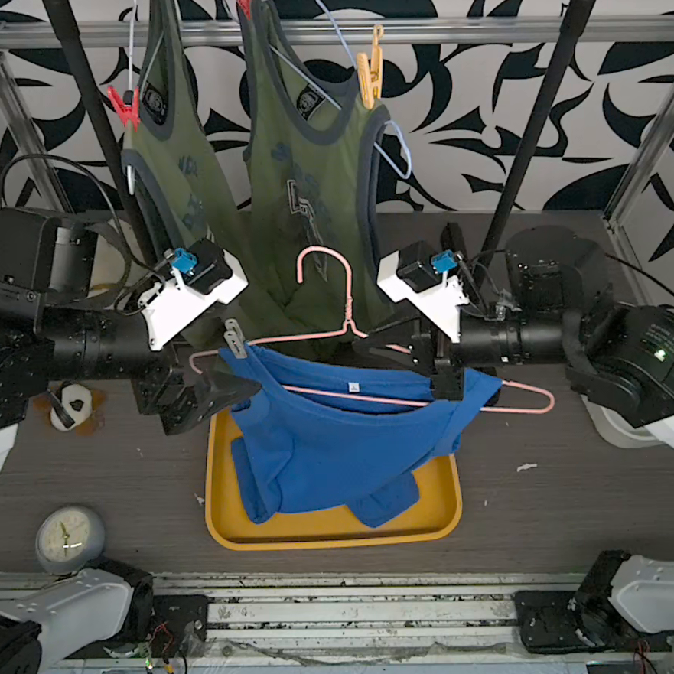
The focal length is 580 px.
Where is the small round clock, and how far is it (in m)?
(69, 539), 0.787 m
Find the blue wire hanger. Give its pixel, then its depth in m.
(393, 144), 1.158 m
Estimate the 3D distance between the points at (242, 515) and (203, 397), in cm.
46.2
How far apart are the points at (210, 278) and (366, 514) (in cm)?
54.5
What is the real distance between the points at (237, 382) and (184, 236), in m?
0.261
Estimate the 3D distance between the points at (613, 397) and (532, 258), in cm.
11.9
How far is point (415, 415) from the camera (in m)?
0.628
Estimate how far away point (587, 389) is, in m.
0.446
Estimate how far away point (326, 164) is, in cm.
71.5
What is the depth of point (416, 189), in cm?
123.6
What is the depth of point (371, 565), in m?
0.806
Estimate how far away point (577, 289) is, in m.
0.429
